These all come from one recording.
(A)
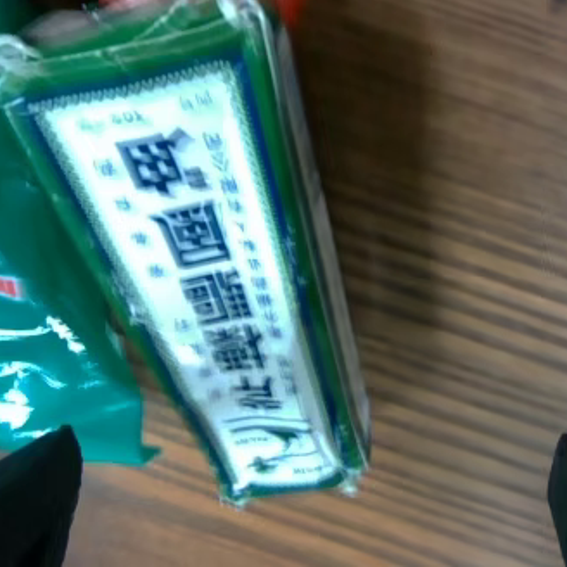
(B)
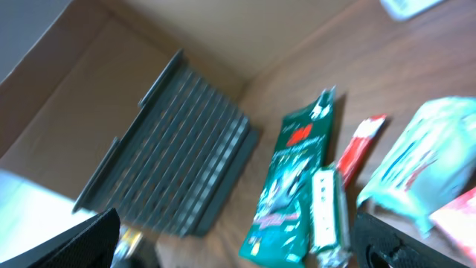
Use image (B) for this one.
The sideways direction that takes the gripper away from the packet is left.
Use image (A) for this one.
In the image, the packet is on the left.
